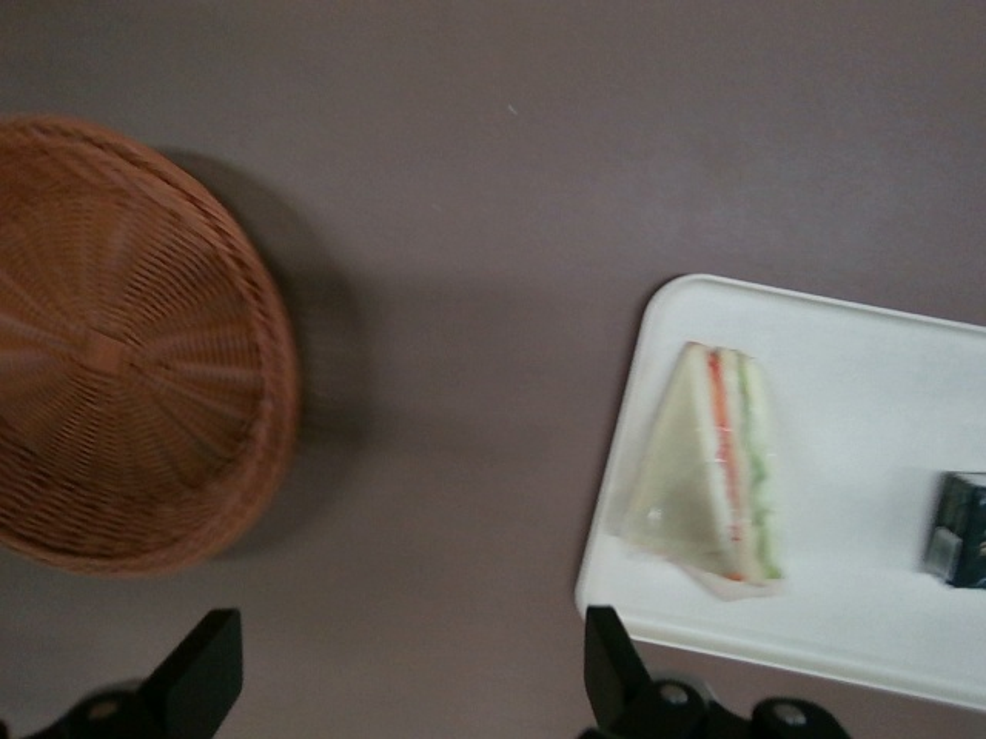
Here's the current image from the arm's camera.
the sandwich measured width (cm)	9
estimated 3D distance, the sandwich located at (717, 485) to the cream tray located at (863, 385) (cm)	11
viewer distance to the cream tray (cm)	39
